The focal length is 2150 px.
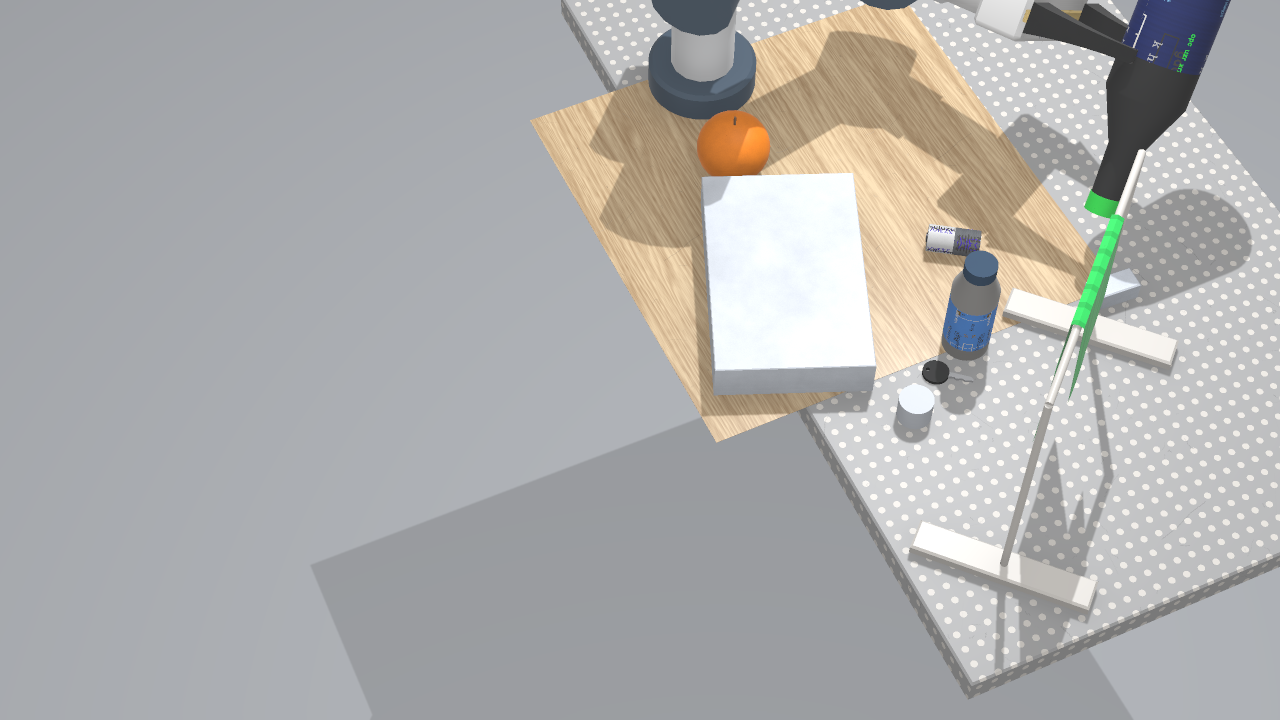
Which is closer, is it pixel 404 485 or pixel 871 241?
pixel 871 241

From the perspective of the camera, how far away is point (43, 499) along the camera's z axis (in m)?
3.00

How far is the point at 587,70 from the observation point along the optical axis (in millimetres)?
3470

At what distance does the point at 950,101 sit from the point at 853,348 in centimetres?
35.8

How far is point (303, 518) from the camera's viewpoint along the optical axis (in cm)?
298.7

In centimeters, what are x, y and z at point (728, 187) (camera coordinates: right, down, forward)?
(8.4, -16.5, 205.4)

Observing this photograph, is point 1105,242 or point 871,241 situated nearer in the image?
point 1105,242

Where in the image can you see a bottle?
[972, 307]

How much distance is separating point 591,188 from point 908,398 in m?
0.39

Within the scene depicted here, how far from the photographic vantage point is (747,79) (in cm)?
214.3

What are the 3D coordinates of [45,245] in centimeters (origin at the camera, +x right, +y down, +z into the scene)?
(-90.2, -17.4, 326.2)

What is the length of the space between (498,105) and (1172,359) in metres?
1.67

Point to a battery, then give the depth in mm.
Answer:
(952, 240), 2039 mm

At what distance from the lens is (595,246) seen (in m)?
3.26

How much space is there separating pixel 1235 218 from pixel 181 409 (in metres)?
1.61

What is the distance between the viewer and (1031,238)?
2.07 m

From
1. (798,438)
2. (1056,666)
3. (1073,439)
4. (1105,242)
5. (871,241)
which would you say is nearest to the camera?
(1105,242)

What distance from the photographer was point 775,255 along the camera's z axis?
2.01 m

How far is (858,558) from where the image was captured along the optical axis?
2952 mm
